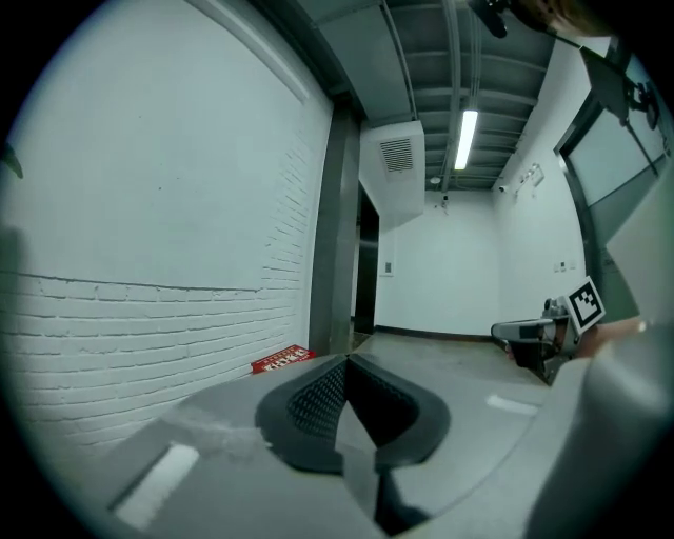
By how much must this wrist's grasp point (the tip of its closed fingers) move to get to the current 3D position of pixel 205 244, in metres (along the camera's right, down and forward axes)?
(-0.605, -0.173, 0.476)

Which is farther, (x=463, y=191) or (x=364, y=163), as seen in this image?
(x=463, y=191)

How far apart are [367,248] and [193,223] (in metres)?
3.248

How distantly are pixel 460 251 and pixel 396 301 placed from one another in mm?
1754

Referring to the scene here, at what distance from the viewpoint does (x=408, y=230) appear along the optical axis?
3.299m

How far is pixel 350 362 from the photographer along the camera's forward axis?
0.097 metres

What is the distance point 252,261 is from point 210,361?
562 millimetres

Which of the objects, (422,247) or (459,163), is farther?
(422,247)

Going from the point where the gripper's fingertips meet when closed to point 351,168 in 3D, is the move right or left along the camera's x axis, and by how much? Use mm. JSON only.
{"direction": "right", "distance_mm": 109}

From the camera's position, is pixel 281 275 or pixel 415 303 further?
pixel 415 303

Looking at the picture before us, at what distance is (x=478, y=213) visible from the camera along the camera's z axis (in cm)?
271.1

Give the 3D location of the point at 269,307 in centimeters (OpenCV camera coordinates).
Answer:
(-43.7, 22.8, 93.0)

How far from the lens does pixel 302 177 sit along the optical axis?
3.734ft

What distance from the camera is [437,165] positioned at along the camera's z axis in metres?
2.376

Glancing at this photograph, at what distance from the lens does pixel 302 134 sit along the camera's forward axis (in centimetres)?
107.0

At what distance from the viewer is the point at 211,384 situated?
561 mm

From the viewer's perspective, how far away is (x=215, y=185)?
58.6 cm

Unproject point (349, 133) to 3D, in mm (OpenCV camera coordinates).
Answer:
(101, -1443, 1350)

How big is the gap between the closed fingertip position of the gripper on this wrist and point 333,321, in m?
1.135

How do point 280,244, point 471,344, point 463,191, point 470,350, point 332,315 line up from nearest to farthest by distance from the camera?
point 280,244 < point 332,315 < point 470,350 < point 471,344 < point 463,191

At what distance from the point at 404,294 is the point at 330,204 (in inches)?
105.88

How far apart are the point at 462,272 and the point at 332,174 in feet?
10.346

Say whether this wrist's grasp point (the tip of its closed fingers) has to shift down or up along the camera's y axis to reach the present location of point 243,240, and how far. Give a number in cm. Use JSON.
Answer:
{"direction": "up", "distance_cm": 21.7}

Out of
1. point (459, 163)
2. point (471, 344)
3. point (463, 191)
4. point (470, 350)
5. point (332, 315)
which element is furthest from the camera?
point (463, 191)

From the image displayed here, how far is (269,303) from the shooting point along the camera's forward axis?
0.929 meters

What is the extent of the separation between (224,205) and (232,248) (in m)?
0.218

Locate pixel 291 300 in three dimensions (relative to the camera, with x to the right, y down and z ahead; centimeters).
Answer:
(-34.5, 21.0, 110.5)
